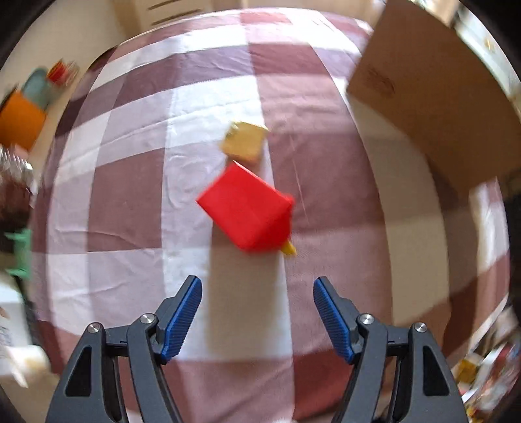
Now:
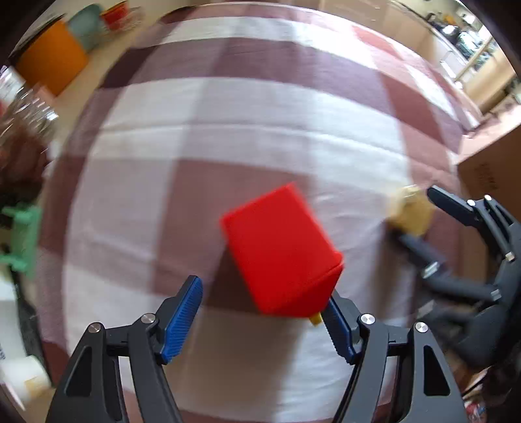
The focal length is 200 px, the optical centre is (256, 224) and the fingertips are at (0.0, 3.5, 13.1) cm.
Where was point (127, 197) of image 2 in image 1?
[75, 199]
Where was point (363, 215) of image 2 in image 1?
[203, 159]
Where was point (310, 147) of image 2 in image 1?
[165, 130]
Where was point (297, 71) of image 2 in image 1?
[168, 78]
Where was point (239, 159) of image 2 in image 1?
[123, 156]
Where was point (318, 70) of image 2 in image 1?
[185, 69]
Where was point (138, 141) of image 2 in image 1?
[78, 165]
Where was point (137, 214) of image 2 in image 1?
[79, 207]
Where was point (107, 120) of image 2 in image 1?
[62, 158]
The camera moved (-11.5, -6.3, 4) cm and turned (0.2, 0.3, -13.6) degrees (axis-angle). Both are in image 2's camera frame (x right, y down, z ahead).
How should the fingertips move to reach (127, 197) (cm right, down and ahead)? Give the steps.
Same point in image 1: (75, 199)
Lens distortion: too large to triangulate
Depth by eye ≈ 13.1 cm
Right of the camera ≈ -10.0 cm
Down from the camera ≈ -2.1 cm
From the fingertips = (right, down, depth) - fingertips = (-10.0, -2.1, 13.1) - (0.0, 3.5, 13.1) = (-10.0, -5.6, 0.0) cm
Between the fingers? no
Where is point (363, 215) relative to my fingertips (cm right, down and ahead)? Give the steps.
Same point in image 1: (203, 159)
Lens distortion: too large to triangulate
Depth by eye ≈ 13.6 cm
Right of the camera ≈ 8.1 cm
Down from the camera ≈ -0.7 cm
From the fingertips = (right, down, depth) - fingertips = (8.1, -0.7, 13.6) - (0.0, 3.5, 13.1) = (8.1, -4.2, 0.5) cm
Between the fingers? no
